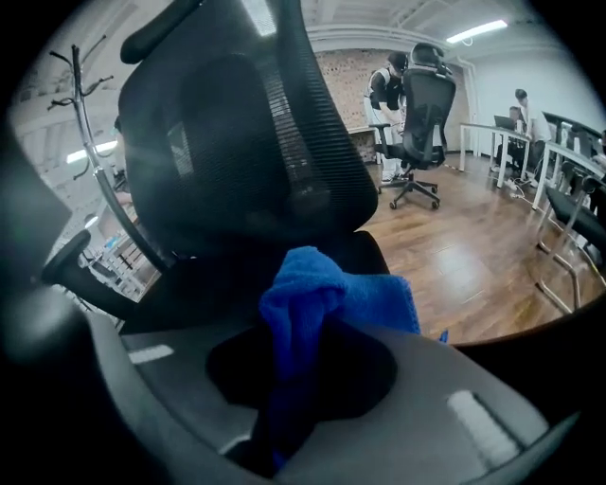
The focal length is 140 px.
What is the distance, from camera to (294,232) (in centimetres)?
21.7

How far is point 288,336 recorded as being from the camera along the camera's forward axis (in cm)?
7.6

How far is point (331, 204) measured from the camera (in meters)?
0.18

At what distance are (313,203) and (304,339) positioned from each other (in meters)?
0.15

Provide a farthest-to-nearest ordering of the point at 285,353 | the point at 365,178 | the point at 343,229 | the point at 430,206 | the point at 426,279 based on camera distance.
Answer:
the point at 430,206
the point at 426,279
the point at 343,229
the point at 365,178
the point at 285,353

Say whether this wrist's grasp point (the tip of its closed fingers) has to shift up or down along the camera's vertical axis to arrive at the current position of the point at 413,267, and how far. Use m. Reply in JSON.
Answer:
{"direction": "down", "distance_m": 0.096}

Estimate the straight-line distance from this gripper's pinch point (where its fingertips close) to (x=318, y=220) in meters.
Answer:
0.12

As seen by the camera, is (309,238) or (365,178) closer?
(365,178)

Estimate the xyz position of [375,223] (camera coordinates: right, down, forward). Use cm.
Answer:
(54.0, -13.1, 102.3)

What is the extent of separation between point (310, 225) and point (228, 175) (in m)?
0.13

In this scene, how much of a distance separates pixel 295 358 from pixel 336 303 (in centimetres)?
4.5

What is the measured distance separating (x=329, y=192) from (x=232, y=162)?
0.12 meters

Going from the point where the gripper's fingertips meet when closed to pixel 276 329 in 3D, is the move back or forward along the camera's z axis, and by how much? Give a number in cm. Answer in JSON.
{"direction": "back", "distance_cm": 3.1}

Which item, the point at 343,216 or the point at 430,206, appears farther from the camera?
the point at 430,206

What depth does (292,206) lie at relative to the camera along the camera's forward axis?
7.24 inches

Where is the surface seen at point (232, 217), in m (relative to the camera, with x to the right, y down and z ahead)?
(-0.111, -0.035, 0.206)

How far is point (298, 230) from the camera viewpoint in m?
0.21

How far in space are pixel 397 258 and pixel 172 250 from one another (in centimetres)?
98.8

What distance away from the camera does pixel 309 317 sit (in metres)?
0.08

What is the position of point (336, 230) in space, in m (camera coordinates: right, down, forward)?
(0.047, -0.014, 0.205)

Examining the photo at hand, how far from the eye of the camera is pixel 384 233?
36.04 inches

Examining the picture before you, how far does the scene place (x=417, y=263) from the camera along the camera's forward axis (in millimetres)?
669

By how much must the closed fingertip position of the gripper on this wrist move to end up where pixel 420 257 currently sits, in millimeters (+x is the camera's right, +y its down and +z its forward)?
(674, 44, 581)

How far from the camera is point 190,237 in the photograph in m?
0.25

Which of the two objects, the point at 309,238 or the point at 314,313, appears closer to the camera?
the point at 314,313

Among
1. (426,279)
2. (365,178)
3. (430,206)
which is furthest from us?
(430,206)

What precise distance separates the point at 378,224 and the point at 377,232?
88 millimetres
